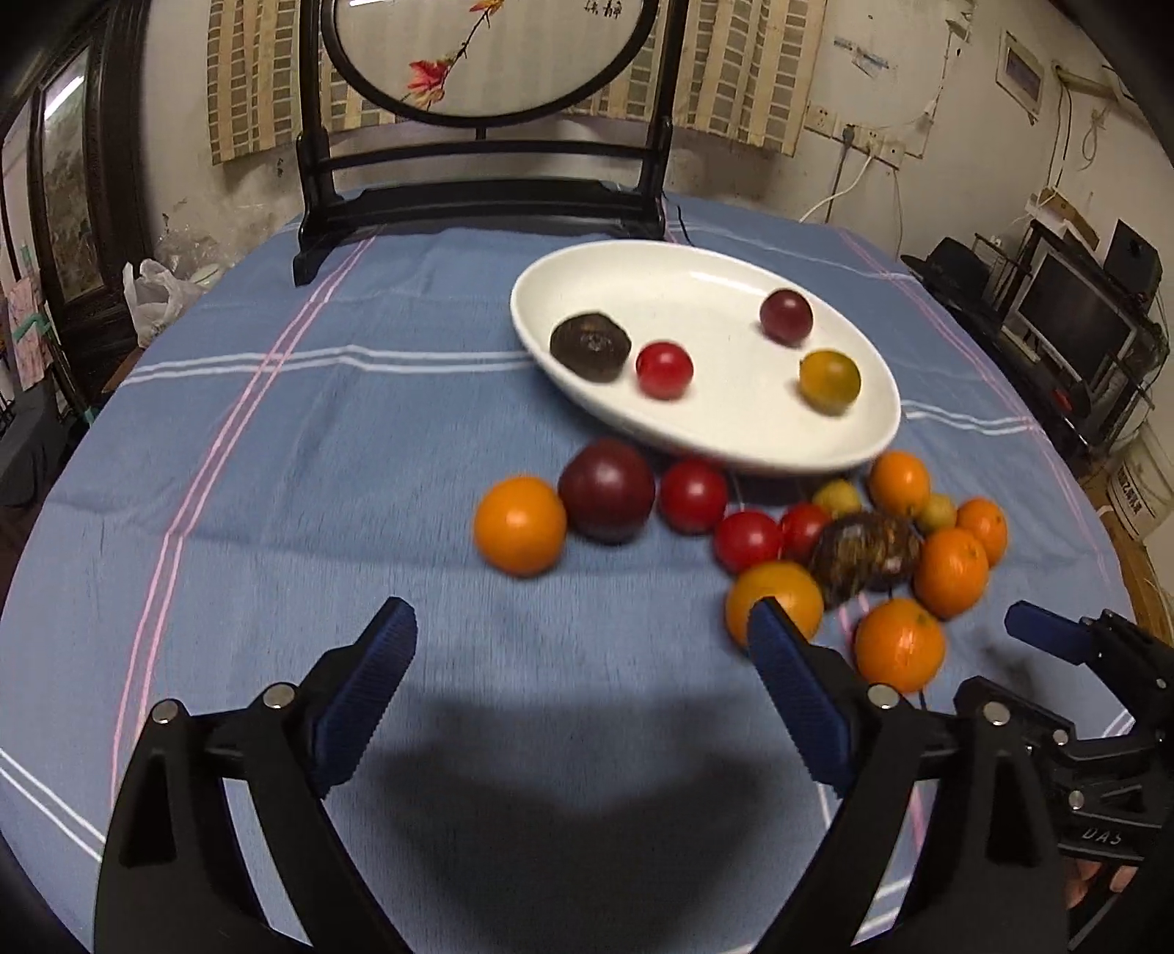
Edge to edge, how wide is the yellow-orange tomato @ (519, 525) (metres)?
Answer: 0.034
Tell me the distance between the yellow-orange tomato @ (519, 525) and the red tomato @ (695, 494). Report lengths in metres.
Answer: 0.074
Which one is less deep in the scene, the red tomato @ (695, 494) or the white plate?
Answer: red tomato
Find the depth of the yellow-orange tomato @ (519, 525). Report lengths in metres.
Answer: 0.160
